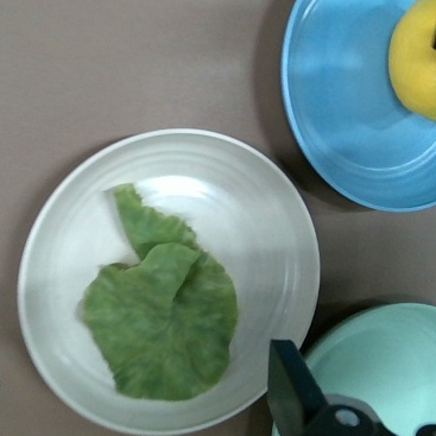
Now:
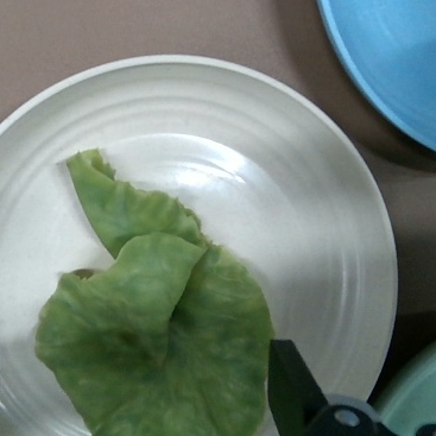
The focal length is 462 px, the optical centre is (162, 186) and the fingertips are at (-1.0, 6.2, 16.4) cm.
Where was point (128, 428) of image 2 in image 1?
[140, 371]
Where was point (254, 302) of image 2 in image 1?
[228, 290]
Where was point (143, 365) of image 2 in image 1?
[153, 329]
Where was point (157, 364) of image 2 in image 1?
[162, 328]
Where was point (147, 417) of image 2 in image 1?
[152, 364]
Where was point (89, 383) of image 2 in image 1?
[116, 339]
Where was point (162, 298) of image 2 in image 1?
[171, 285]
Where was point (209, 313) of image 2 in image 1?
[198, 296]
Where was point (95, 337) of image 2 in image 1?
[123, 309]
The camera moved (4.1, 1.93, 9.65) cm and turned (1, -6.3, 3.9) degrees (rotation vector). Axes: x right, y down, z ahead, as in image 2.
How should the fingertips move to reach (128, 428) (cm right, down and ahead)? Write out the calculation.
Match in image 1: (140, 371)
Lens distortion: small
Corrected for the turn = (140, 371) rotated by (-1, 6.3, -3.9) degrees = (204, 380)
Shift in x = 204 − 128 = 76 px
Pixels from centre = 204 − 162 = 42 px
Depth = (focal length × move right − pixels from centre × move ahead) / shift = (462 × 4.1 − 42 × 9.65) / 76 = (1894.2 − 405.3) / 76 = 1488.9 / 76 = 19.6 cm
Right of the camera = (x − centre x) × depth / focal length = (128 − 162) × 19.6 / 462 = -1.4 cm
Down from the camera = (y − centre y) × depth / focal length = (428 − 186) × 19.6 / 462 = 10.3 cm
Offset = (right, down, depth) − fingertips = (-1.4, 10.3, 19.6) − (-1.0, 6.2, 16.4) = (-0.4, 4.1, 3.2) cm
Between the fingers? no
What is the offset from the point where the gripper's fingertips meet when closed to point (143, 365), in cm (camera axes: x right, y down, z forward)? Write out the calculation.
Match in image 1: (153, 329)
Lens distortion: small
Corrected for the turn = (153, 329) rotated by (-1, 6.3, -3.9) degrees = (214, 337)
Shift in x = 214 − 143 = 71 px
Pixels from centre = 214 − 162 = 52 px
Depth = (focal length × move right − pixels from centre × move ahead) / shift = (462 × 4.1 − 52 × 9.65) / 71 = (1894.2 − 501.8) / 71 = 1392.4 / 71 = 19.6 cm
Right of the camera = (x − centre x) × depth / focal length = (143 − 162) × 19.6 / 462 = -0.8 cm
Down from the camera = (y − centre y) × depth / focal length = (365 − 186) × 19.6 / 462 = 7.6 cm
Offset = (right, down, depth) − fingertips = (-0.8, 7.6, 19.6) − (-1.0, 6.2, 16.4) = (0.2, 1.4, 3.2) cm
Between the fingers? no
